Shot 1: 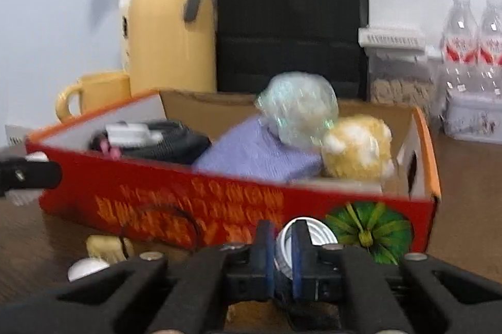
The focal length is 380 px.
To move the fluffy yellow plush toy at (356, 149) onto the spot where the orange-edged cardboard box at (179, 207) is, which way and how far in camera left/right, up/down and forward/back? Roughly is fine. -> 12 centimeters left, 4 centimeters down, 3 centimeters back
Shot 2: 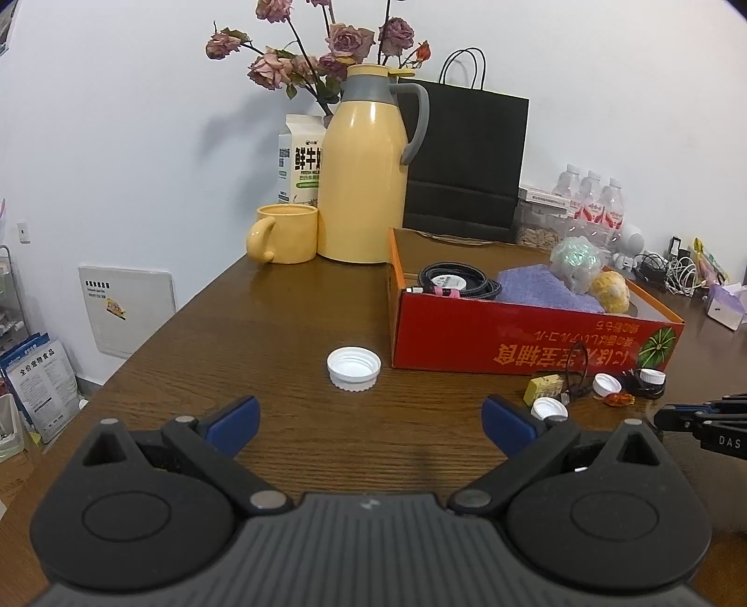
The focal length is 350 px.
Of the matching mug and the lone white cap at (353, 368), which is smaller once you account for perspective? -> the lone white cap
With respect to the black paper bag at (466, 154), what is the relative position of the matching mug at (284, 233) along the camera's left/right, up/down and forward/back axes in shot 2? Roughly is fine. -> 30 centimeters left, 18 centimeters down, 10 centimeters back
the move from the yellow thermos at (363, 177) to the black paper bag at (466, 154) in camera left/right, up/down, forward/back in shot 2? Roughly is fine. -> 19 centimeters right, 10 centimeters up, 11 centimeters forward
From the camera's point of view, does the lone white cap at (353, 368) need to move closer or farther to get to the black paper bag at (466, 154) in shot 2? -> farther
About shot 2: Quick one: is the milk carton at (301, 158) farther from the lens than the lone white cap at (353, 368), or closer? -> farther
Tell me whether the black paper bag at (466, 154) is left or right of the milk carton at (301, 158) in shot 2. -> right
